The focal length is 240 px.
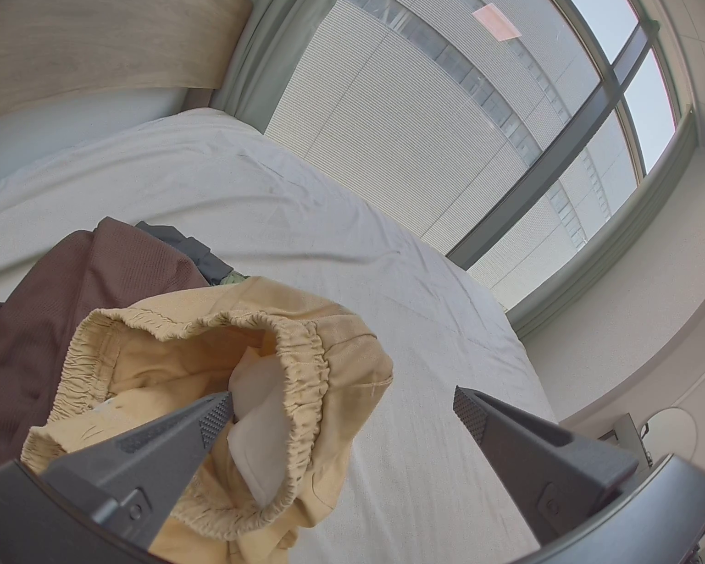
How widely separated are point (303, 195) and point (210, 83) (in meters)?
0.64

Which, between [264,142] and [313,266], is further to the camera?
[264,142]

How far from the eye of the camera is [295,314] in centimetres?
14.2

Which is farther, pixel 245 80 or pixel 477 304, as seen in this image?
pixel 477 304

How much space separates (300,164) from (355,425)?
944mm

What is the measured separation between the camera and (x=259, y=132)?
855 millimetres

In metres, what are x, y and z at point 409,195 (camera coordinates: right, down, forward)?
(0.319, -0.477, 1.257)

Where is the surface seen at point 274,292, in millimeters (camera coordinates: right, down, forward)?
(-55, 7, 161)

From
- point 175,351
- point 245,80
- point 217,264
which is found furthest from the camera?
point 245,80

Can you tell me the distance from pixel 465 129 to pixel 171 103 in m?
1.33

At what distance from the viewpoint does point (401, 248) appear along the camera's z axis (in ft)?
2.94

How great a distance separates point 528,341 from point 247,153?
231.1cm

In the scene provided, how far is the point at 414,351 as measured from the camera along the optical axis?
0.49 meters

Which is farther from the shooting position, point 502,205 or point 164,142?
point 502,205

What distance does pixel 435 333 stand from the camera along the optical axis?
611mm

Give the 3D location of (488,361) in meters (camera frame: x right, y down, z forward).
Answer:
(0.455, 0.264, 0.715)

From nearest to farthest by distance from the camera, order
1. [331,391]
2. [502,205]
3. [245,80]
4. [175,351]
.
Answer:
1. [331,391]
2. [175,351]
3. [245,80]
4. [502,205]

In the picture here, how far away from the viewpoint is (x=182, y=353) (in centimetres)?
16.1

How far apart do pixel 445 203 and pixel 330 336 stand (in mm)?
1387

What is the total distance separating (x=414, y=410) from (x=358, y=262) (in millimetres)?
363

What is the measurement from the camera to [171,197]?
1.112 ft

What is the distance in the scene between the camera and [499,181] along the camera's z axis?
1.22 metres

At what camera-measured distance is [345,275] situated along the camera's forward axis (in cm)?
52.7
